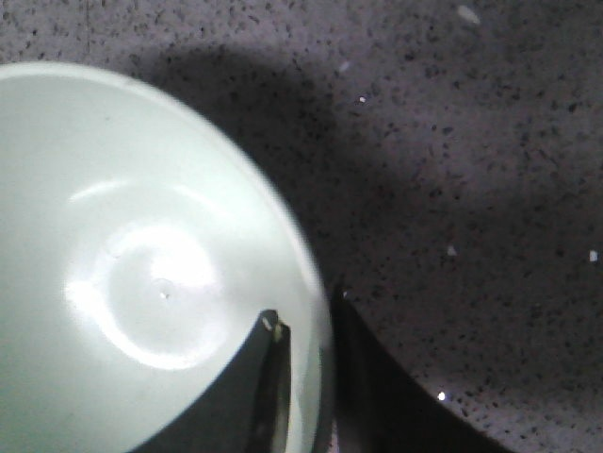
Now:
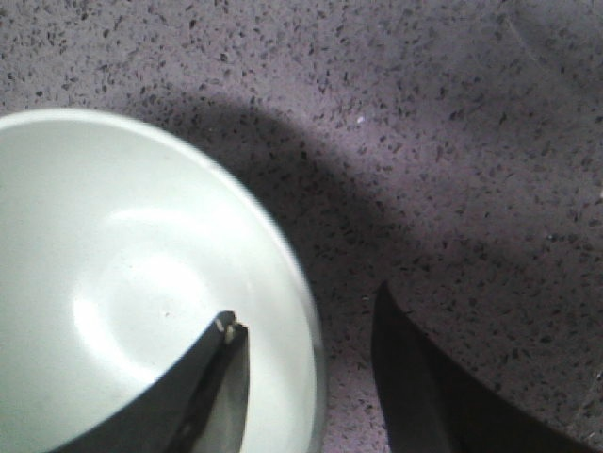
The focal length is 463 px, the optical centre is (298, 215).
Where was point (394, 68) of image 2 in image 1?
out of view
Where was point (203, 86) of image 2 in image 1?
out of view
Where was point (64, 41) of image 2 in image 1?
out of view
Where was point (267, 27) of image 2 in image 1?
out of view
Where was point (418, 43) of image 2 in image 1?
out of view
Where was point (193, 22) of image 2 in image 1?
out of view
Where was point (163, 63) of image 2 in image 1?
out of view
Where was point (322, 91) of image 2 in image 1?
out of view
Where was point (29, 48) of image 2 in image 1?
out of view
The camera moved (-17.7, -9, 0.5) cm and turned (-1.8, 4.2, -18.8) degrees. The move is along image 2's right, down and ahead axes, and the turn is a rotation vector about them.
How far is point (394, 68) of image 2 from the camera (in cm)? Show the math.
In image 1: out of view, so can't triangulate
Estimated depth ≈ 15.6 cm
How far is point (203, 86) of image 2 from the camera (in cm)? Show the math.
In image 1: out of view, so can't triangulate
Estimated depth ≈ 16.7 cm
